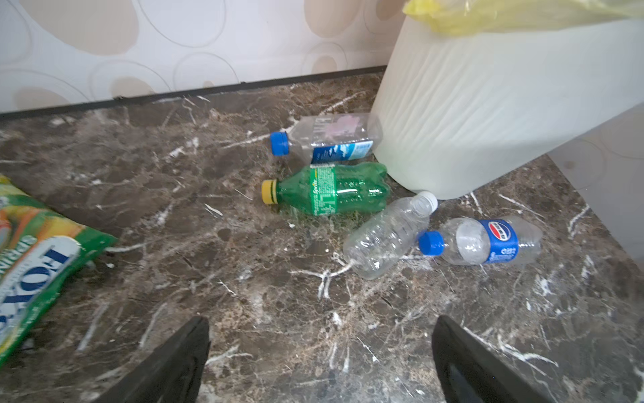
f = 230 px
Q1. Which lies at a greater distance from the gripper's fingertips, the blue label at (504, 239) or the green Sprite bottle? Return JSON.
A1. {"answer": "blue label"}

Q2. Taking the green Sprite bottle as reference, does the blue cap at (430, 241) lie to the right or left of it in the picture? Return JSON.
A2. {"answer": "right"}

